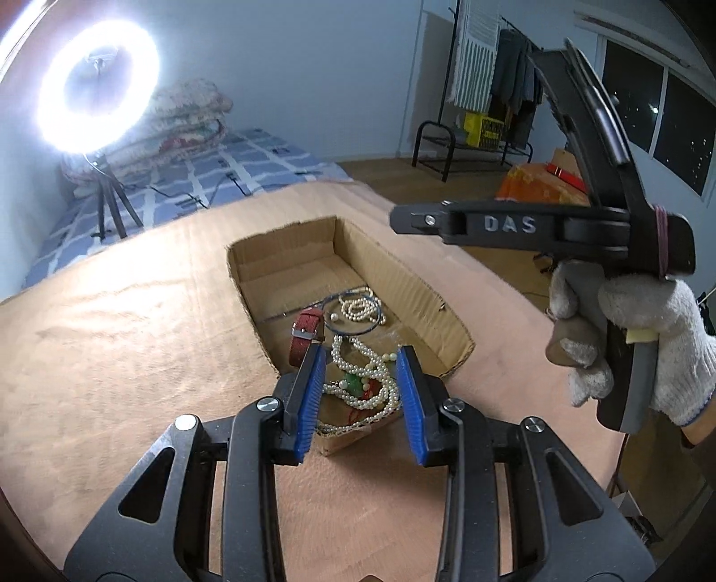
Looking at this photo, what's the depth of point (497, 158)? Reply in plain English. Somewhere near 2.60 metres.
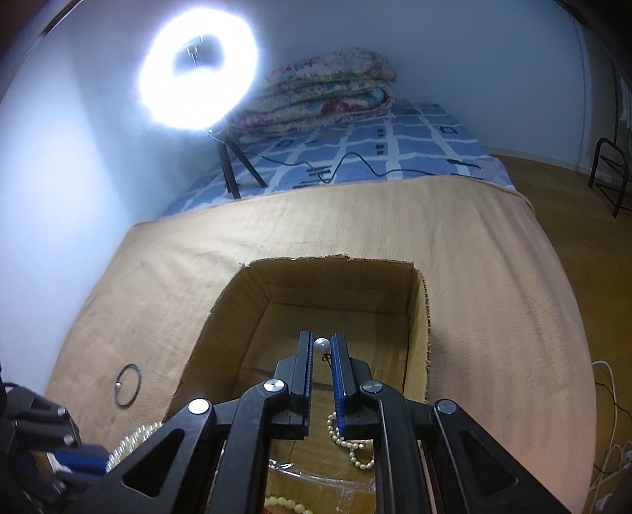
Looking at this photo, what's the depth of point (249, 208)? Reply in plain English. Somewhere near 0.45 metres.
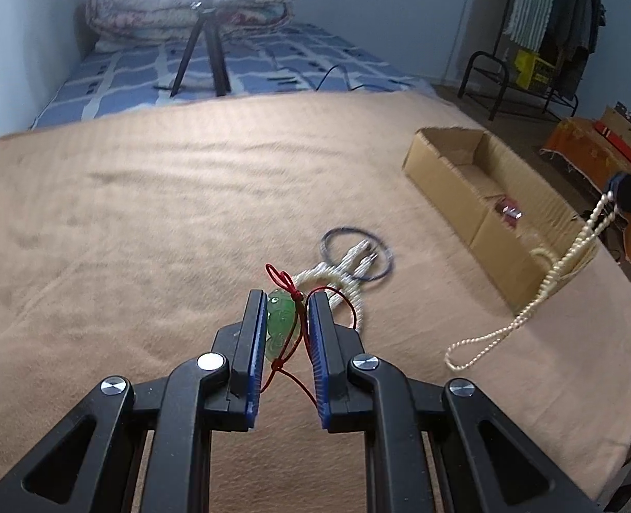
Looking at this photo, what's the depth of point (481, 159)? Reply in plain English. Somewhere near 0.45 metres.
